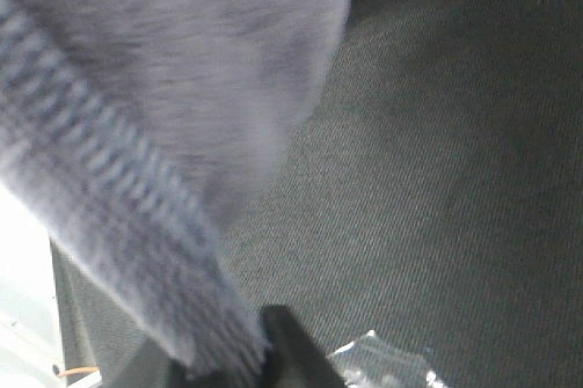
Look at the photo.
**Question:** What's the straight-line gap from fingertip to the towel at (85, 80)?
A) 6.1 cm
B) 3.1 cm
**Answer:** A

